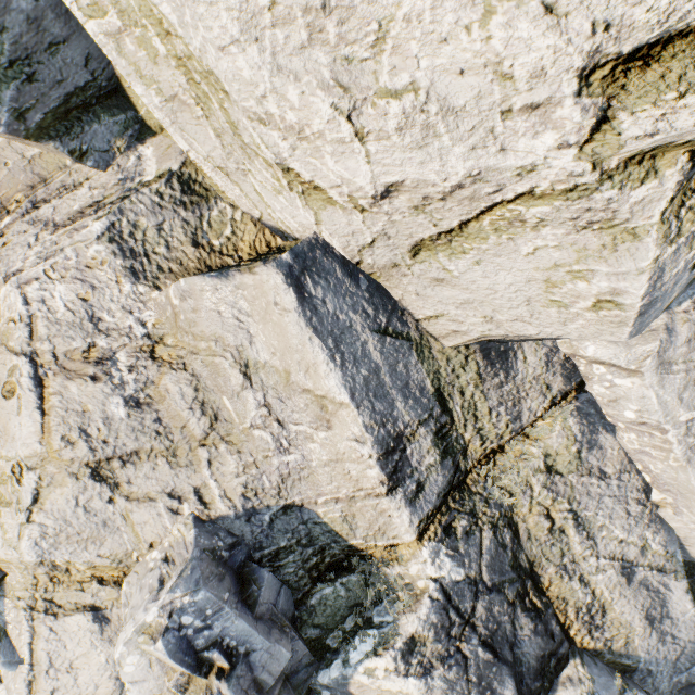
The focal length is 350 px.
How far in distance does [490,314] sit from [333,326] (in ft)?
8.01

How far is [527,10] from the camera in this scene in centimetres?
279

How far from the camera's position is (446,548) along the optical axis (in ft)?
20.7

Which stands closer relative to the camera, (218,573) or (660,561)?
(218,573)

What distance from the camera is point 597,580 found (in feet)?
23.7

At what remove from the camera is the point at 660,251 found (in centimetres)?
392

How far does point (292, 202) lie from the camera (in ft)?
17.1

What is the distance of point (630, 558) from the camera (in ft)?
23.8

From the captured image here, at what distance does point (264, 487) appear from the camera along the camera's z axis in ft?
20.9

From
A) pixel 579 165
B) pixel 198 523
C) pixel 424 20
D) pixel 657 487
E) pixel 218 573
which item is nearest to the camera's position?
pixel 424 20

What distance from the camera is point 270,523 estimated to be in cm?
643

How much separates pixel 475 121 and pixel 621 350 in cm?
482

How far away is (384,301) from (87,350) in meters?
5.27

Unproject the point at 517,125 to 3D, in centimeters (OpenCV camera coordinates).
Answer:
(163, -213, 333)

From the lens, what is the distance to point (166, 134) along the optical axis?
19.7 feet

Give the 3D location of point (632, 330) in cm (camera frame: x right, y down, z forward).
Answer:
(367, -22, 447)

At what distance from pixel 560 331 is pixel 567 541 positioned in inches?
193

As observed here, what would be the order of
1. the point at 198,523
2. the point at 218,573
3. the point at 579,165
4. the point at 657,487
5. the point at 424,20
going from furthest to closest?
the point at 657,487, the point at 198,523, the point at 218,573, the point at 579,165, the point at 424,20

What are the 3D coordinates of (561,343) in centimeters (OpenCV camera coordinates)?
(404, -7, 654)

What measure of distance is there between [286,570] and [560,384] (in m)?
6.30

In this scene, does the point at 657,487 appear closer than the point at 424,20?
No

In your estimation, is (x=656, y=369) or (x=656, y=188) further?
(x=656, y=369)

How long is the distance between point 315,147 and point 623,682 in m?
11.5
